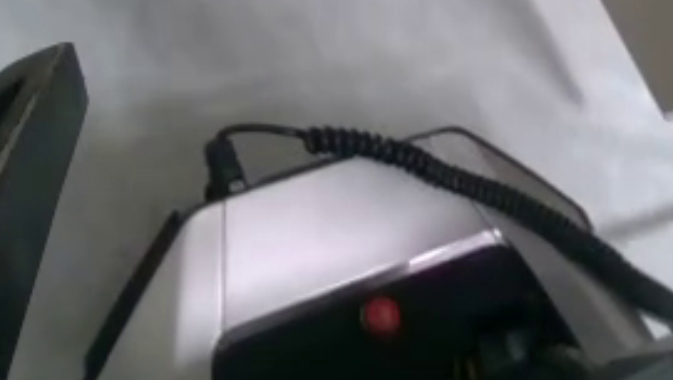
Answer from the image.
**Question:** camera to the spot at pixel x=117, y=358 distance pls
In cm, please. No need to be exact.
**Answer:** 56 cm

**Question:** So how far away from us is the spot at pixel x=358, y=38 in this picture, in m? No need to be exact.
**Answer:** 0.92 m

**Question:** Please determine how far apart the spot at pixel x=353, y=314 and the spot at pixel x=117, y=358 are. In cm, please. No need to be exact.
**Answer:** 17 cm

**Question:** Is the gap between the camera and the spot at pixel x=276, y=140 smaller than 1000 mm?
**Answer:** yes

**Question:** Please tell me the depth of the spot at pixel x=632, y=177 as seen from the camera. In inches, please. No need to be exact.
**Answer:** 40 in

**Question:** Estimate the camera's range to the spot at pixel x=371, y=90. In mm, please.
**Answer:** 909 mm

